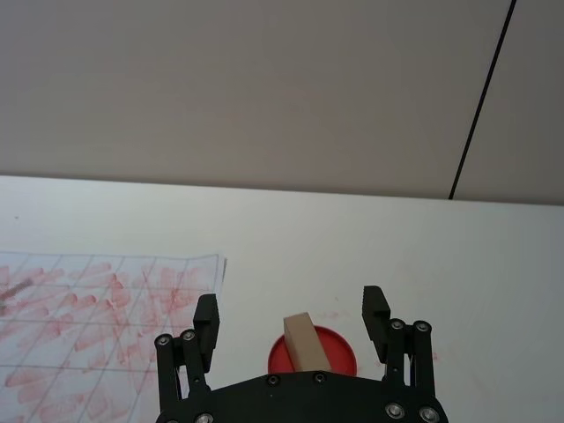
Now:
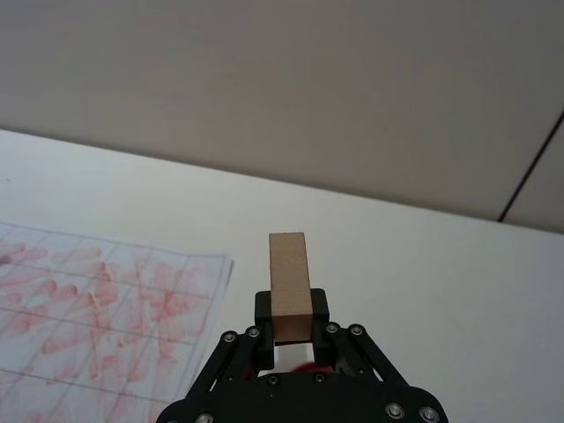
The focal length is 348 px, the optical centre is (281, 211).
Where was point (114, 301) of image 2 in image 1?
[129, 303]
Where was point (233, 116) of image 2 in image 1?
[211, 138]
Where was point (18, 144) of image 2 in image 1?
[22, 186]
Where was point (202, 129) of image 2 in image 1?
[185, 152]
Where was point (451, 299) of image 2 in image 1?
[411, 264]
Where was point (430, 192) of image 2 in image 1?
[386, 181]
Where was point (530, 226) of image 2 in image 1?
[472, 199]
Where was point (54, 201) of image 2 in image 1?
[63, 229]
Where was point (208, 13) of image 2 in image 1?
[180, 56]
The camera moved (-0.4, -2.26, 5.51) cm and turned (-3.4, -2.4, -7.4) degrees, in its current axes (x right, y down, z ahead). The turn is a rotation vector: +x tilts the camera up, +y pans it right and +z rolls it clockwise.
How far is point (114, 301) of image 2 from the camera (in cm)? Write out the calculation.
Match in image 1: (129, 303)
Lens distortion: small
Without the rotation = (129, 303) rotated by (3.4, 2.4, 7.4) degrees = (139, 261)
Parallax in y = 261 - 301 = -40 px
Pixels from centre = 261 - 211 = 50 px
Depth = (focal length × move down - pixels from centre × move ahead) / parallax = (348 × (-2.26) - 50 × 5.51) / (-40) = (-786.48 - 275.5) / (-40) = -1061.98 / (-40) = 26.5 cm
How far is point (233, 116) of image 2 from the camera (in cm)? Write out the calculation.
Match in image 1: (211, 138)
Lens distortion: small
Without the rotation = (211, 138) rotated by (3.4, 2.4, 7.4) degrees = (236, 109)
Parallax in y = 109 - 116 = -7 px, too small to triangulate
Depth ≈ 35.2 cm
